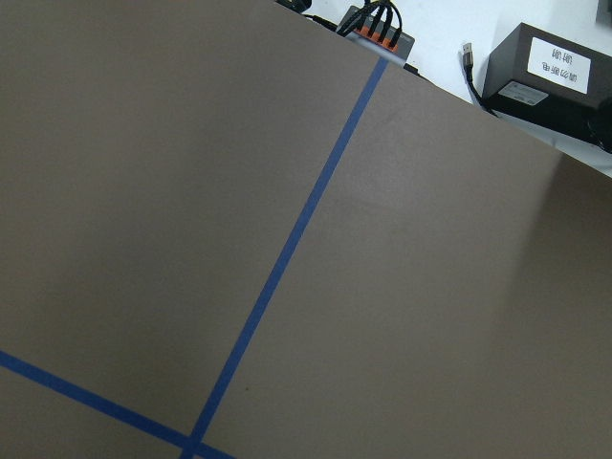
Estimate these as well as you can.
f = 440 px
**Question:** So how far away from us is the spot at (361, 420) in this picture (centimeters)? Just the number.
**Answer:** 38

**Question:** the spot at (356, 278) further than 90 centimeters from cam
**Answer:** No

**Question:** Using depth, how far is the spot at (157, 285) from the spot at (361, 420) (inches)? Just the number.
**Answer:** 8

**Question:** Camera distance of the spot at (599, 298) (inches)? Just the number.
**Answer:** 17

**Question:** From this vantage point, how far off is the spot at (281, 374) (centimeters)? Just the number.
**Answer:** 38

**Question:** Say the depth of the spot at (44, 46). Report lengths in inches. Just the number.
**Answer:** 16

